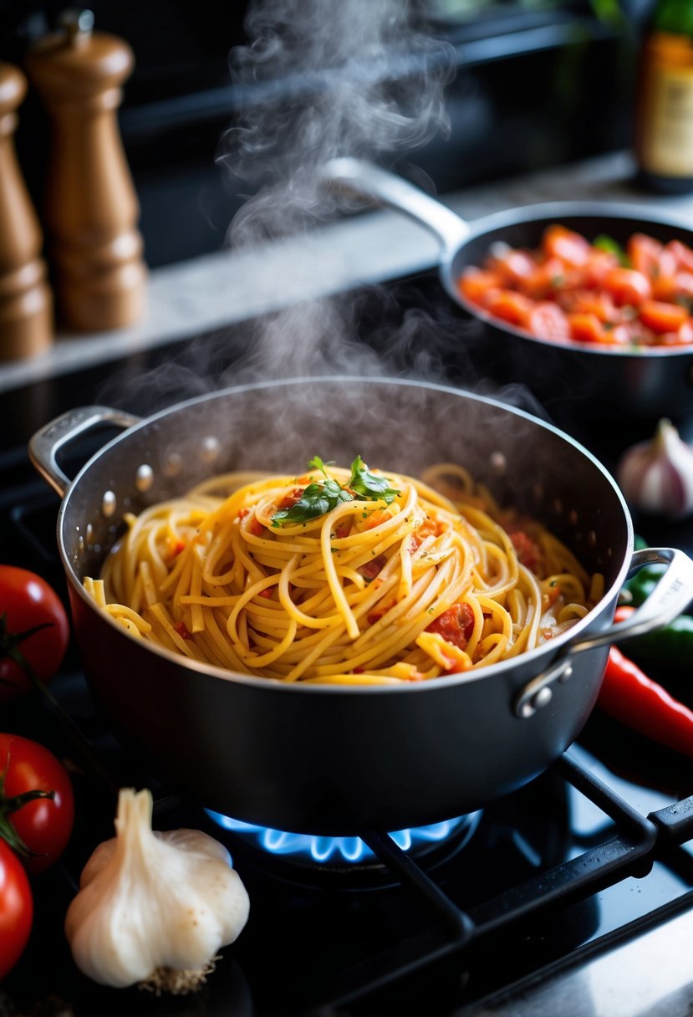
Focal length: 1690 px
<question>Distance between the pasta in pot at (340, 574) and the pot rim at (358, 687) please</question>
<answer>Straight line: 12.4 cm.</answer>
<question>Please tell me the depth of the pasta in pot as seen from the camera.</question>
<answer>Roughly 74.7 cm.</answer>
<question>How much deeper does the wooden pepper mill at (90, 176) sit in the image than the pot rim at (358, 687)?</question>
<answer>40.7 cm farther.</answer>
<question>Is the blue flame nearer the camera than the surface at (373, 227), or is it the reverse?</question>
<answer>That would be the blue flame.</answer>
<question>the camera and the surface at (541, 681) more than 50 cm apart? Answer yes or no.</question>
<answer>yes</answer>
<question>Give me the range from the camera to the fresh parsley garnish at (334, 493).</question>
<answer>I'd estimate 75.1 cm.</answer>
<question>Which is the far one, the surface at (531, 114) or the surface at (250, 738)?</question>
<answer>The surface at (531, 114) is more distant.</answer>
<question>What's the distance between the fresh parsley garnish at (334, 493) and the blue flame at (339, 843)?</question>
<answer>Roughly 15.3 cm in a straight line.</answer>
